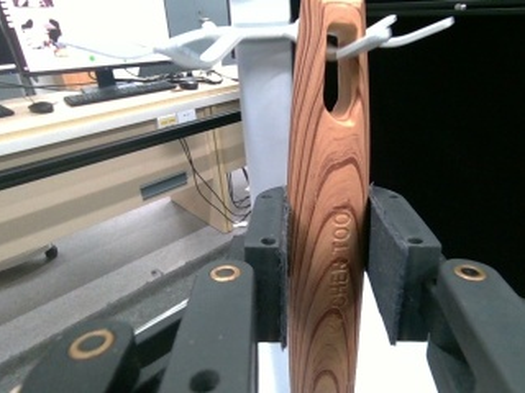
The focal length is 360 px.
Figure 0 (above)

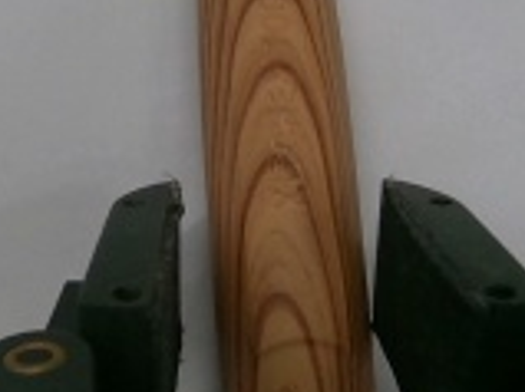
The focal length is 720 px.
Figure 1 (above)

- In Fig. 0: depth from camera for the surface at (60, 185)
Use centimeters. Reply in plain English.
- Somewhere near 132 centimetres.
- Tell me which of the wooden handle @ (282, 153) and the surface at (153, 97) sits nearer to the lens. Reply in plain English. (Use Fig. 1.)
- Looks like the wooden handle @ (282, 153).
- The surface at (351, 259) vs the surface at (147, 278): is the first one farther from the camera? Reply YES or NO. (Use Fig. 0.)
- NO
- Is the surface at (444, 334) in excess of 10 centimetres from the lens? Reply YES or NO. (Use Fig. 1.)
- NO
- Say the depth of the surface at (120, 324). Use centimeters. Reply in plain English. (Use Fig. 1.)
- Around 7 centimetres.
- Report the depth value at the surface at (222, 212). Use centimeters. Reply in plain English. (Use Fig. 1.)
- 9 centimetres, roughly.
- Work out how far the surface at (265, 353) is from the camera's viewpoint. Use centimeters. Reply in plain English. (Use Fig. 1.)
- 9 centimetres.
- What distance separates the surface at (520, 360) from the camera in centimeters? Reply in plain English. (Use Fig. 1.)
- Close to 7 centimetres.
